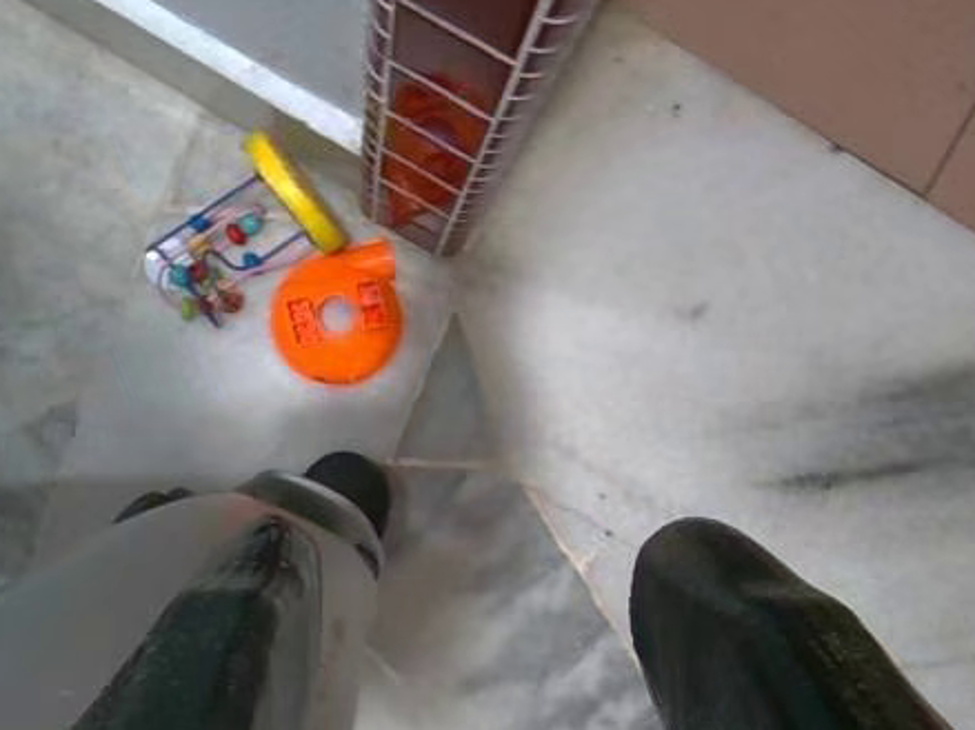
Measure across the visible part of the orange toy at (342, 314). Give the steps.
Real span ≈ 8.5 cm
Opposite edges: (274, 323), (398, 307)
Span in pixels = √((398 − 274)² + (323 − 307)²) = 125 px
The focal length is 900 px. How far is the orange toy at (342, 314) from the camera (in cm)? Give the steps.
Depth = focal length × real span / span in pixels = 900 × 8.5 / 125 = 61.2 cm
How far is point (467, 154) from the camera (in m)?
0.413
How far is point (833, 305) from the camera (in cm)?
63.6
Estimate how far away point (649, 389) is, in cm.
64.1
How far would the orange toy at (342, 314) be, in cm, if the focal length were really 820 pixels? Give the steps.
Depth = focal length × real span / span in pixels = 820 × 8.5 / 125 = 55.8 cm
